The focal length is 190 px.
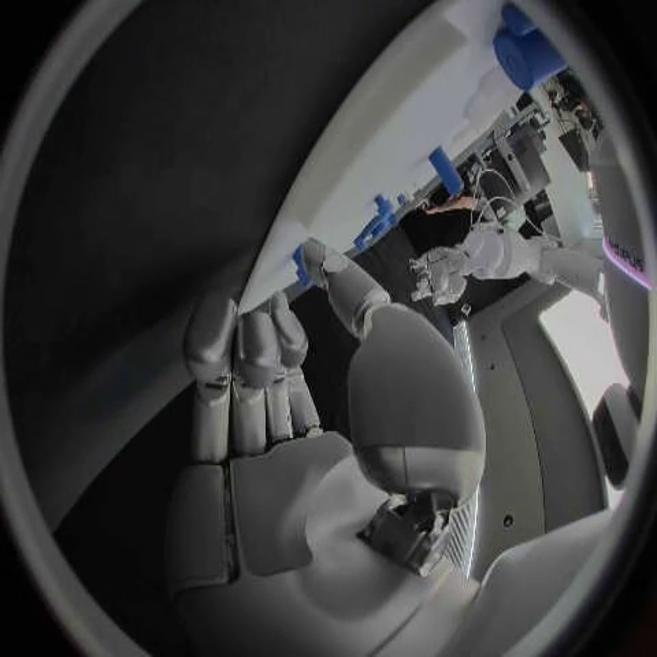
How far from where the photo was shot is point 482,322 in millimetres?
2064

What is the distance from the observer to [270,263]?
0.393 ft

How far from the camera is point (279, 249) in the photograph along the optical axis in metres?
0.112

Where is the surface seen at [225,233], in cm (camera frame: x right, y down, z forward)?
(-4.3, -3.2, 7.0)

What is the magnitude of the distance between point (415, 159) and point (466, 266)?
1.116 feet

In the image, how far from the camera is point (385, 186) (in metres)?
0.122

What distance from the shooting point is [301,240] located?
12.6 cm

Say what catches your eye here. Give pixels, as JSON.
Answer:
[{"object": "blue peg", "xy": [299, 262]}]

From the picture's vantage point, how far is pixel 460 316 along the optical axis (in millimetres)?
2492

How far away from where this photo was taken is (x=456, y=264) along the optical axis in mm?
345

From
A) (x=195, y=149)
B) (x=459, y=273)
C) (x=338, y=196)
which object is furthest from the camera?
(x=459, y=273)

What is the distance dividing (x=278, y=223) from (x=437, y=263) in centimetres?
41.8

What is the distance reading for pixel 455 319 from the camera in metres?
2.562

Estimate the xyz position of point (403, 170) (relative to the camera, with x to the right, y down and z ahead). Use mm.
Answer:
(59, -94, 113)

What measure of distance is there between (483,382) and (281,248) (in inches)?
91.26

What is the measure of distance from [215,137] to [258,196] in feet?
0.111

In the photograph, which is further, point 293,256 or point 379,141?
point 293,256

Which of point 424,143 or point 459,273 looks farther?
point 459,273
